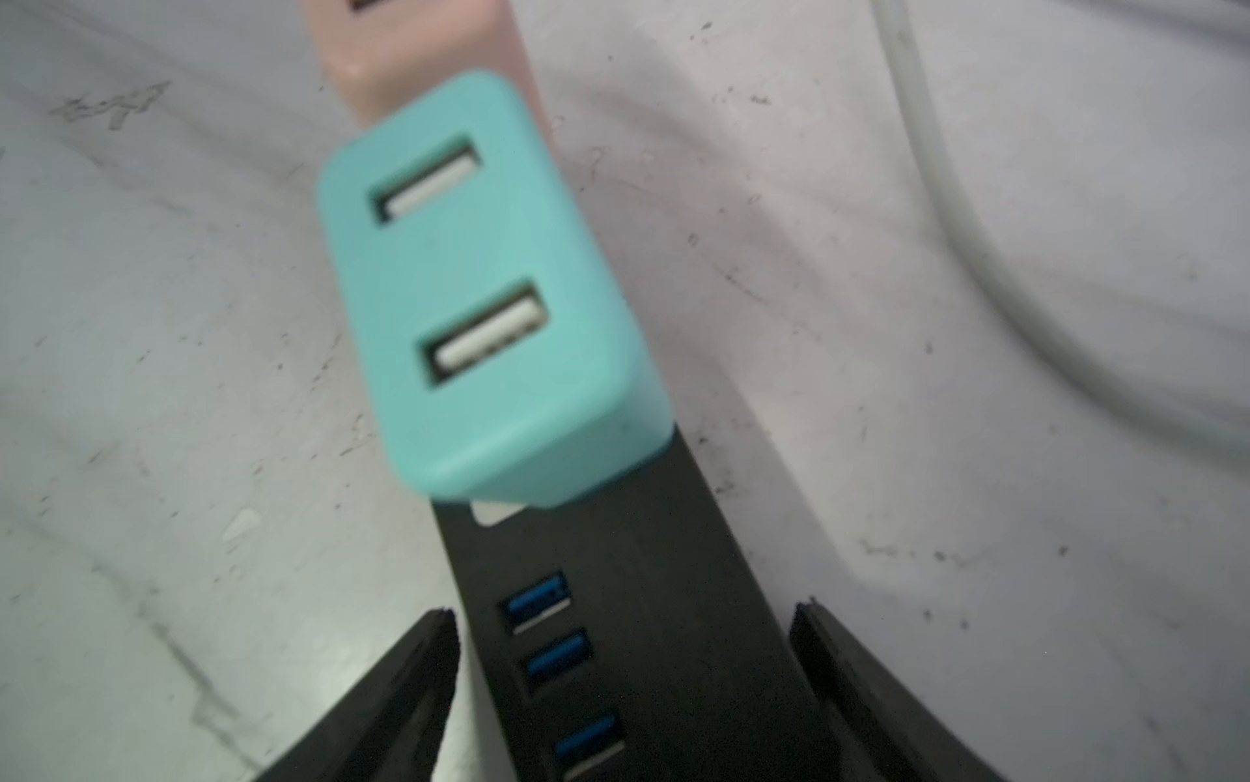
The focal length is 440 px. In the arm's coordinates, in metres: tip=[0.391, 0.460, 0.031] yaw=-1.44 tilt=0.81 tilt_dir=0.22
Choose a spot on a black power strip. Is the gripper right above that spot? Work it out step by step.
Black power strip: at (644, 677)
Spot straight below the gripper: (611, 628)
Gap right in the image: about 0.008 m
Gap up in the image: about -0.003 m
Image right, in the arm's axes = (cos(yaw), sin(yaw)) = (cos(-1.44), sin(-1.44)) = (0.130, -0.991)
Image up, in the arm's axes = (-sin(yaw), cos(yaw)) = (0.991, 0.130)
Move = gap right * image right + gap up * image up = 0.008 * (0.130, -0.991) + (-0.003) * (0.991, 0.130) = (-0.002, -0.008) m
Goal = tip + move = (0.391, 0.460) + (-0.002, -0.008) = (0.389, 0.452) m
Distance to move = sqrt((-0.002)^2 + (-0.008)^2) = 0.008 m
Lined up (within 0.02 m)? 0.008 < 0.02, so yes
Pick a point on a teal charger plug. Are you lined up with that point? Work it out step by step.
Teal charger plug: at (514, 381)
Spot straight below the gripper: (611, 628)
Gap right in the image: about -0.002 m
Gap up in the image: about 0.030 m
Image right, in the arm's axes = (cos(yaw), sin(yaw)) = (cos(-1.44), sin(-1.44)) = (0.130, -0.991)
Image up, in the arm's axes = (-sin(yaw), cos(yaw)) = (0.991, 0.130)
Move = gap right * image right + gap up * image up = -0.002 * (0.130, -0.991) + 0.030 * (0.991, 0.130) = (0.029, 0.006) m
Goal = tip + move = (0.391, 0.460) + (0.029, 0.006) = (0.420, 0.466) m
Distance to move = sqrt(0.029^2 + 0.006^2) = 0.030 m
Lined up (within 0.02 m)? 0.030 >= 0.02, so no
